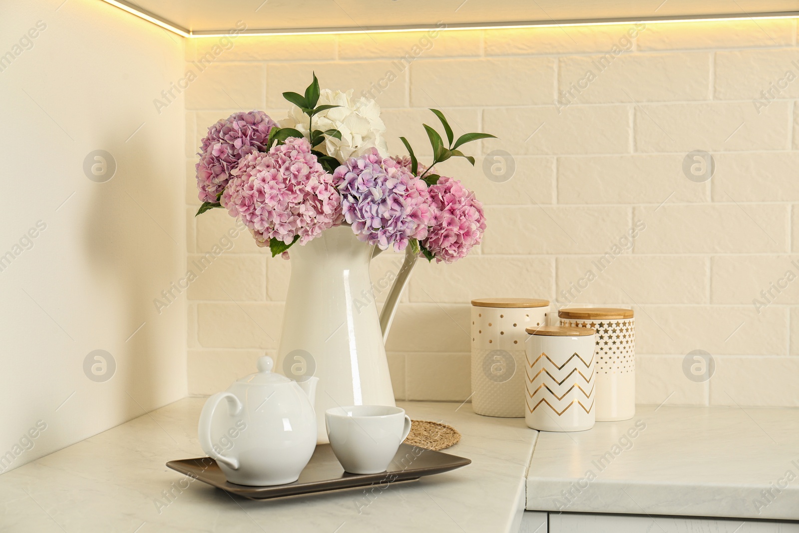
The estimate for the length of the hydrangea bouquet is 0.36 metres.
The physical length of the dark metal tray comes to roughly 0.35 metres.
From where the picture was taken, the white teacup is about 1.28 metres away.
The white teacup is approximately 0.09 metres in width.
